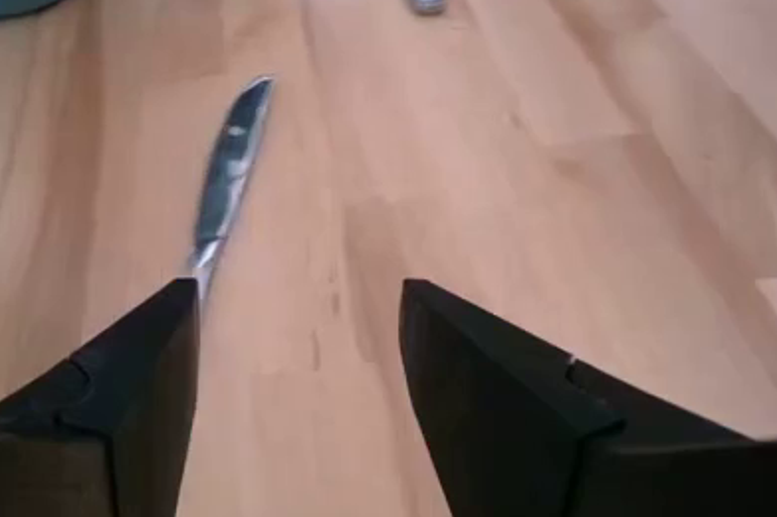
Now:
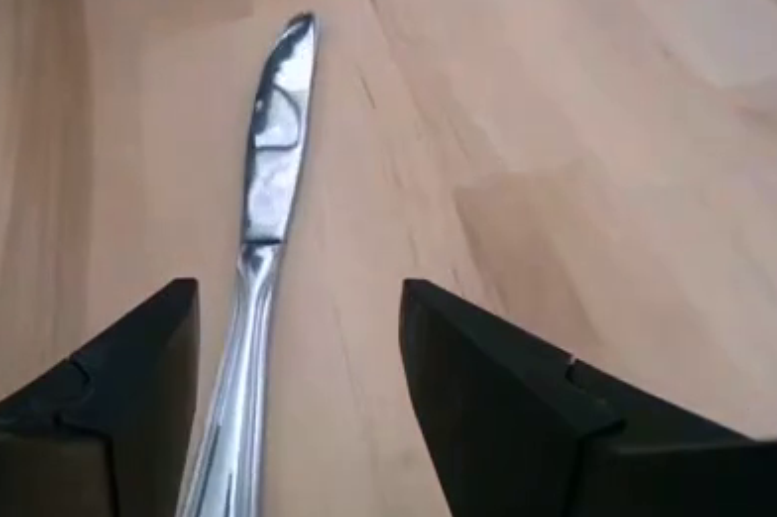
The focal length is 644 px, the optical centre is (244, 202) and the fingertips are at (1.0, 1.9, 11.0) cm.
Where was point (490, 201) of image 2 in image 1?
[367, 223]
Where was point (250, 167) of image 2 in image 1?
[206, 192]
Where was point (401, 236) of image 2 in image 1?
[302, 245]
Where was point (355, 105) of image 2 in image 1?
[288, 146]
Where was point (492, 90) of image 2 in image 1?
[386, 140]
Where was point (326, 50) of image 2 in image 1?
[274, 103]
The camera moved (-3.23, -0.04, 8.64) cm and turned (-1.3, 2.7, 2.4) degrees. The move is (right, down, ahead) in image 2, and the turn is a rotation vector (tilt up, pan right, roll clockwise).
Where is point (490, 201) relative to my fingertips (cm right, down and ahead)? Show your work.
Same point in image 1: (367, 223)
Lens distortion: small
With the camera's turn undone = (367, 223) rotated by (1.3, -2.7, -2.4) degrees = (336, 204)
Parallax in x = 336 − 490 = -154 px
Pixels from centre = 336 − 244 = 92 px
Depth = (focal length × move right − pixels from centre × move ahead) ÷ parallax = (644 × (-3.23) − 92 × 8.64) ÷ (-154) = (-2080.12 − 794.88) ÷ (-154) = -2875 ÷ (-154) = 18.7 cm
Right of the camera = (x − centre x) × depth ÷ focal length = (490 − 244) × 18.7 ÷ 644 = 7.1 cm
Down from the camera = (y − centre y) × depth ÷ focal length = (201 − 202) × 18.7 ÷ 644 = 0.0 cm
Offset = (right, down, depth) − fingertips = (7.1, 0.0, 18.7) − (1.0, 1.9, 11.0) = (6.1, -1.9, 7.7) cm
Between the fingers? no
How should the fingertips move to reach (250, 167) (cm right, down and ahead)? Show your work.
Same point in image 1: (206, 192)
Lens distortion: small
With the camera's turn undone = (206, 192) rotated by (1.3, -2.7, -2.4) degrees = (175, 180)
Parallax in x = 175 − 250 = -75 px
Pixels from centre = 175 − 244 = -69 px
Depth = (focal length × move right − pixels from centre × move ahead) ÷ parallax = (644 × (-3.23) − (-69) × 8.64) ÷ (-75) = (-2080.12 − (-596.16)) ÷ (-75) = -1483.96 ÷ (-75) = 19.8 cm
Right of the camera = (x − centre x) × depth ÷ focal length = (250 − 244) × 19.8 ÷ 644 = 0.2 cm
Down from the camera = (y − centre y) × depth ÷ focal length = (167 − 202) × 19.8 ÷ 644 = -1.1 cm
Offset = (right, down, depth) − fingertips = (0.2, -1.1, 19.8) − (1.0, 1.9, 11.0) = (-0.8, -3.0, 8.8) cm
Between the fingers? no
